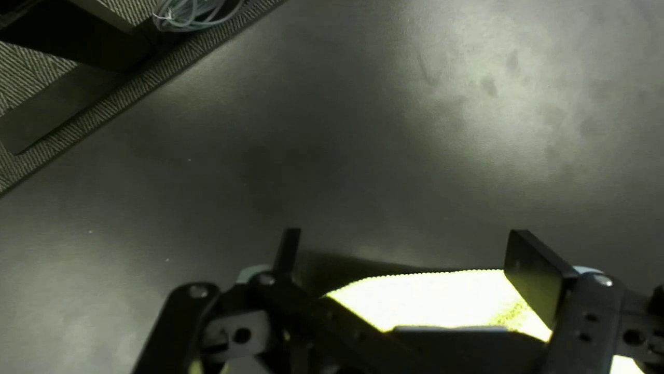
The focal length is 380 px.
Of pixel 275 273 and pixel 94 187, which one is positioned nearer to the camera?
pixel 275 273

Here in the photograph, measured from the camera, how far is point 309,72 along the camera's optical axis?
0.18m

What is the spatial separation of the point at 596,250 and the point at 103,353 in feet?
0.95

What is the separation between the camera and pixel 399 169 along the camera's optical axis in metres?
0.20

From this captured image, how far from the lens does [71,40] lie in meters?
0.50

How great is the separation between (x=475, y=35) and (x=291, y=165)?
0.12 m

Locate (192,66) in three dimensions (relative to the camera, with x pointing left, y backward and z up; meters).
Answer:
(0.065, -0.175, 0.056)

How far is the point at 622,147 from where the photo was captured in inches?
8.91

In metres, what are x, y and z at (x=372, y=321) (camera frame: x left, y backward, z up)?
(-0.022, -0.218, -0.076)

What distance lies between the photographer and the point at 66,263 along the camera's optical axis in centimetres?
18.4

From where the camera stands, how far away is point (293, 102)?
186mm

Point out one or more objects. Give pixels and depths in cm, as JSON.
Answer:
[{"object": "towel", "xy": [426, 299], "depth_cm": 22.0}]

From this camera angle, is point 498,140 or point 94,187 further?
point 498,140

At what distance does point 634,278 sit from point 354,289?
0.621 ft

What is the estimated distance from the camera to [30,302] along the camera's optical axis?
7.26 inches

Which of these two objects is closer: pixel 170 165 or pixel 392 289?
pixel 170 165

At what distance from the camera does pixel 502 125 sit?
0.21 m

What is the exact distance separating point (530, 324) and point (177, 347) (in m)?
0.21
